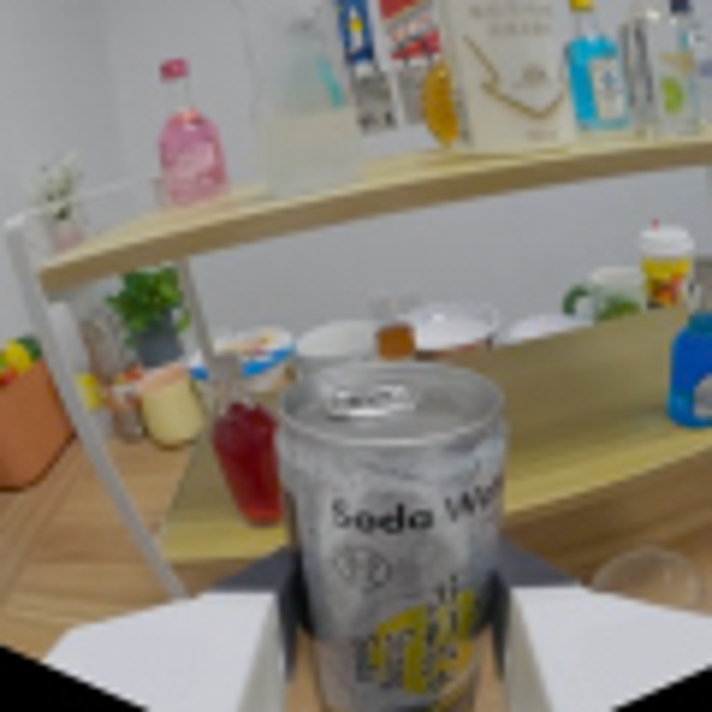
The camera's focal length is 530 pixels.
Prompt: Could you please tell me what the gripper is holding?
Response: A silver soda water can

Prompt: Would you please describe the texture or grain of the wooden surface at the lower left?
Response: It is light brown with streaky wood-grain lines.

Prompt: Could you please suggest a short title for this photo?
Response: Robot gripper before bottle-lined shelves

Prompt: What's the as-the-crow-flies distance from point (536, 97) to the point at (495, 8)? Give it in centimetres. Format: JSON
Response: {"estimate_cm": 4.1}

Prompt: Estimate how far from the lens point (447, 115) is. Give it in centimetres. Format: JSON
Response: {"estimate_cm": 29.2}

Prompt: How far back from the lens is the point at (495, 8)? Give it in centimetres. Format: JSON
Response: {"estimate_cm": 16.9}

